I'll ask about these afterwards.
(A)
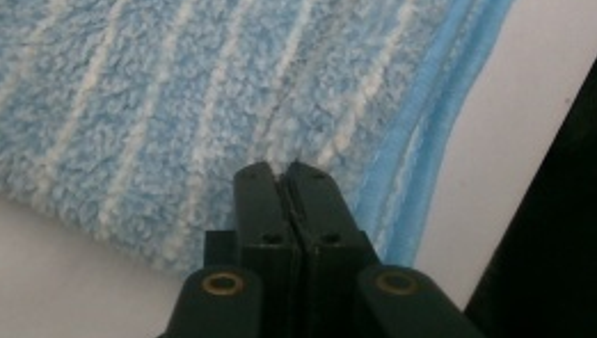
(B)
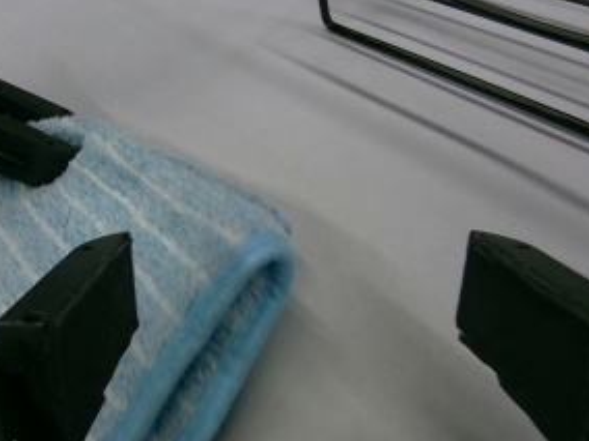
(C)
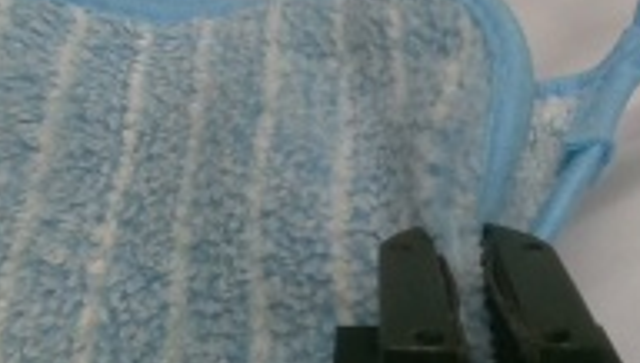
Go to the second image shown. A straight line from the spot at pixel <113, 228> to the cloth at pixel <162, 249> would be 2.6 cm long.
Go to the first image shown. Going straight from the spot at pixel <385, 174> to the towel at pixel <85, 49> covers 7.8 cm.
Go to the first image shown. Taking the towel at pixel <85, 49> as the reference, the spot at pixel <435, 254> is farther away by 3.8 cm.
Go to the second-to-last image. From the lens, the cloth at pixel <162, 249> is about 15.6 cm away.
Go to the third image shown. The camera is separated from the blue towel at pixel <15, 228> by 12.5 cm.
